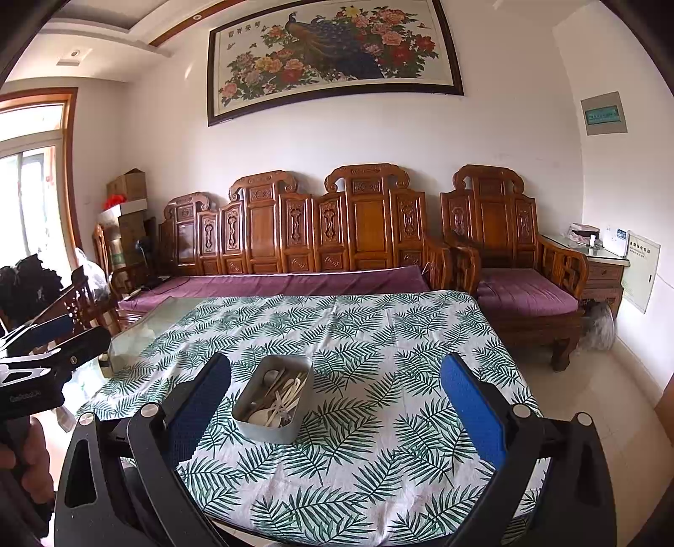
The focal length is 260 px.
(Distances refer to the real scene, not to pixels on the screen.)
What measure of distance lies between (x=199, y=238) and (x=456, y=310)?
1.810m

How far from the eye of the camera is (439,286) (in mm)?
1095

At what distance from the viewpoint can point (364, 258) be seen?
5.211 ft

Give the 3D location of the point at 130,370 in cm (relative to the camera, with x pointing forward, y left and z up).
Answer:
(58.6, 63.5, -26.6)

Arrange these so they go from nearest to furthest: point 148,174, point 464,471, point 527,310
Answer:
1. point 464,471
2. point 527,310
3. point 148,174

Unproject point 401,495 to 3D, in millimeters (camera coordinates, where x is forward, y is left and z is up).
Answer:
(286, -99, -320)

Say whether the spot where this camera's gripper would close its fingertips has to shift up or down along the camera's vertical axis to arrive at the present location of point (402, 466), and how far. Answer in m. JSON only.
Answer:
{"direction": "down", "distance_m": 0.262}

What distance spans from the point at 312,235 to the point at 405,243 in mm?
582

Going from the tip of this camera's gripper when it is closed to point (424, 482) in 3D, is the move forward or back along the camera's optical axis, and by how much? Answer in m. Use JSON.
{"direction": "forward", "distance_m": 0.171}

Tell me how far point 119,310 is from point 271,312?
56.90 inches

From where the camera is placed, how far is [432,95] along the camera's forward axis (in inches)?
49.51

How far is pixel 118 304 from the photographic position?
1.401m

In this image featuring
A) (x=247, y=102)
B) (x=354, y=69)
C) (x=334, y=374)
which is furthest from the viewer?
(x=247, y=102)

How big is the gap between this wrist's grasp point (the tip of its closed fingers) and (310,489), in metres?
0.342

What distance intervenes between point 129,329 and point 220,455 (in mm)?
810

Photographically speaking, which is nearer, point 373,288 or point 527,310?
point 527,310

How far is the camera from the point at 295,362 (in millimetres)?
579

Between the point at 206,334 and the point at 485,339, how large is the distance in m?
0.866

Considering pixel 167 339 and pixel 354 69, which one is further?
pixel 354 69

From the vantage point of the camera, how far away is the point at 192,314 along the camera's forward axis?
93.5 cm

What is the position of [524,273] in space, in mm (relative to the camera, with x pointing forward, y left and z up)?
(1264, -1136, 67)

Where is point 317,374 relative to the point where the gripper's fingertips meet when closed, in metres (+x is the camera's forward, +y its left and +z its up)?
(0.460, 0.043, -0.177)

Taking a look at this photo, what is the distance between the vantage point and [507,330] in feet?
3.136

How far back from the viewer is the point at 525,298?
0.968m

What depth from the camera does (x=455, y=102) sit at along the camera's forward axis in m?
1.241

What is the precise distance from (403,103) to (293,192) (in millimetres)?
937

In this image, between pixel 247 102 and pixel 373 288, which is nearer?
pixel 373 288
